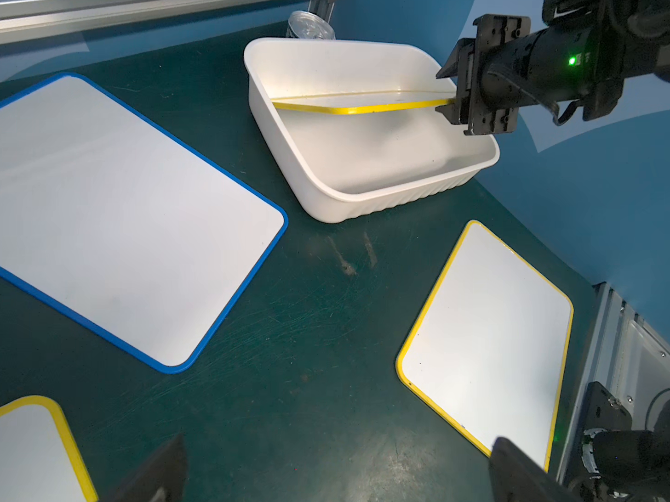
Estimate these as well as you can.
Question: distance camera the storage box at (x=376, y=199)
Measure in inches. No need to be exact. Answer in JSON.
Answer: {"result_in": 14}

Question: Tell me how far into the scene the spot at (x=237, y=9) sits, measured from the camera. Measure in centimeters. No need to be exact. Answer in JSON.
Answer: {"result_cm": 47}

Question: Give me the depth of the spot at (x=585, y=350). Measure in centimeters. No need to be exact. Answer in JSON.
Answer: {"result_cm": 45}

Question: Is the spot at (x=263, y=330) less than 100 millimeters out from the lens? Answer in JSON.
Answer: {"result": false}

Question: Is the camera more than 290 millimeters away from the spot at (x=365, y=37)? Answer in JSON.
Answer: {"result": true}

